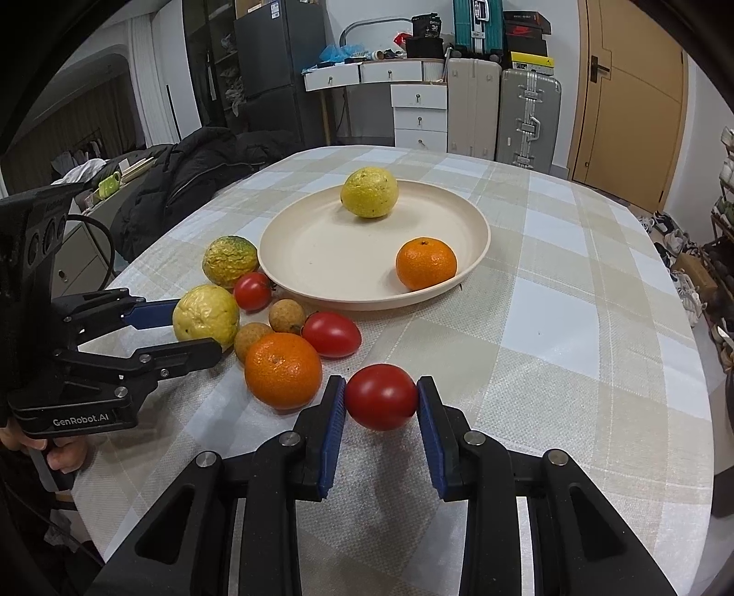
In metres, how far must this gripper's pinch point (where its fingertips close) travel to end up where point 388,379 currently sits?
0.02

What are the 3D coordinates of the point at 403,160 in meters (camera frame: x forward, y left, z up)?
(0.455, -0.041, 0.286)

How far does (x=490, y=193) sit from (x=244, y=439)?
0.40 metres

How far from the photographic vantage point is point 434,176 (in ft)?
1.28

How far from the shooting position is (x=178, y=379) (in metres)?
0.17

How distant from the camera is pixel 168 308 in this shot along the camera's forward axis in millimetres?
171

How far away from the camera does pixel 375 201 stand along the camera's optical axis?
0.27 metres

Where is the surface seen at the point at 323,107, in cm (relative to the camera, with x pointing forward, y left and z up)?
(215.3, 55.9, 205.2)

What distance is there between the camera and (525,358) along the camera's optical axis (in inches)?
6.79

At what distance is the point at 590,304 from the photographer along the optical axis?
0.20 metres

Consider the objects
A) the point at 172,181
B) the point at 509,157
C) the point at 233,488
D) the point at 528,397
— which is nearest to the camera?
the point at 233,488

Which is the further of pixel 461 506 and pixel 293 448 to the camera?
pixel 461 506

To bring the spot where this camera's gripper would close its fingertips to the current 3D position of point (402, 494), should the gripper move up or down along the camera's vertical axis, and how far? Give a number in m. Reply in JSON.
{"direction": "down", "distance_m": 0.054}

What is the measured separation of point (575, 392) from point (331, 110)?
3.11 metres

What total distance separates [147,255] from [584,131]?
3.19 meters

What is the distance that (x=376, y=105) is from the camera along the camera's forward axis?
2262mm

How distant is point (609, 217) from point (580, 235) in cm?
14.3

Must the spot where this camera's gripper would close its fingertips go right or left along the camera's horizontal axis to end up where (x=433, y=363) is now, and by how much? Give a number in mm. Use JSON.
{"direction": "right", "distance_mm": 33}

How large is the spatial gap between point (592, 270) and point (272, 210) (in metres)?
0.40

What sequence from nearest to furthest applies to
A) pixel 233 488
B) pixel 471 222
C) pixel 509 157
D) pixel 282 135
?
pixel 233 488, pixel 471 222, pixel 282 135, pixel 509 157

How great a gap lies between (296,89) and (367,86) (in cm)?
79.1

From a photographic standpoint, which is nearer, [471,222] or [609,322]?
[609,322]

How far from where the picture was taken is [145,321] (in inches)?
6.16

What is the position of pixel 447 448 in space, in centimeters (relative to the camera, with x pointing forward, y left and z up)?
(7.4, -1.9, -3.8)

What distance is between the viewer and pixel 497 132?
1.89m

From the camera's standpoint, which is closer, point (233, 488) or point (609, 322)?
point (233, 488)

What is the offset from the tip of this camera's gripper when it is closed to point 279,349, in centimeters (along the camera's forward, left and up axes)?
(1.5, 5.5, 1.9)
